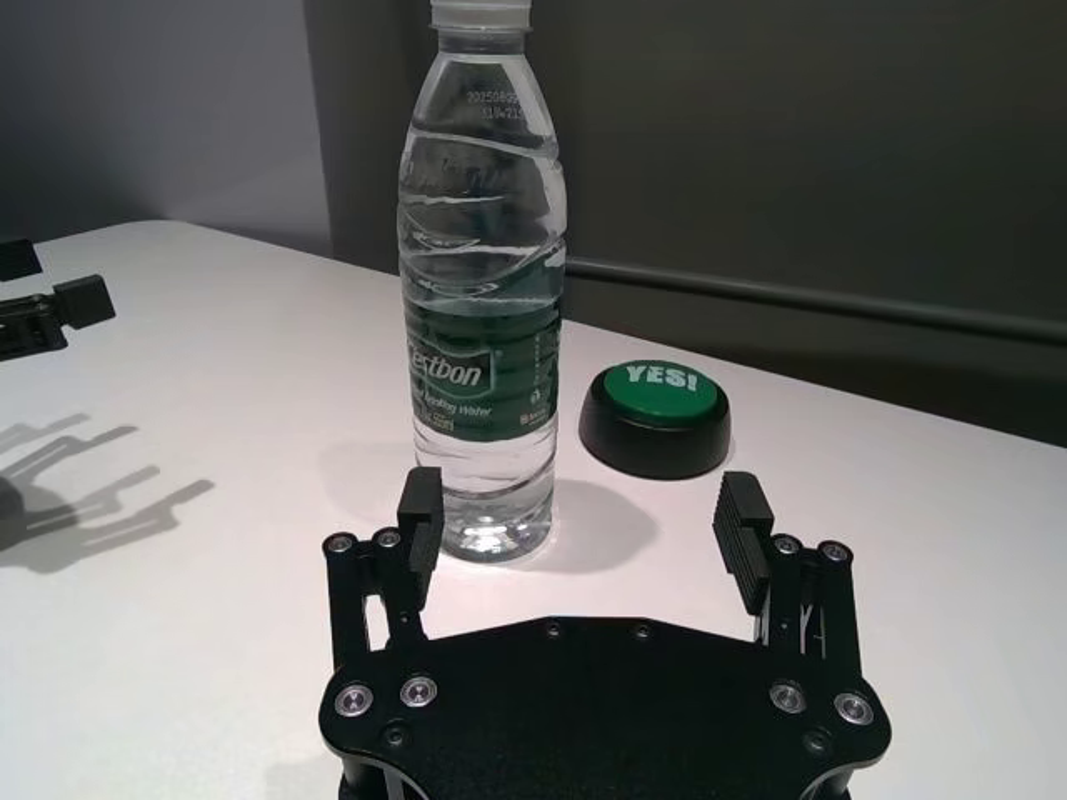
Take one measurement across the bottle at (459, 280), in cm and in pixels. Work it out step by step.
Actual size ≈ 5.8 cm
Edge pixels: (402, 280), (562, 280)
Apparent size = 562 - 402 = 160 px
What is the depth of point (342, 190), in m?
0.664
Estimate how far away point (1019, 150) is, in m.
0.733
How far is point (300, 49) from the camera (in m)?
0.580
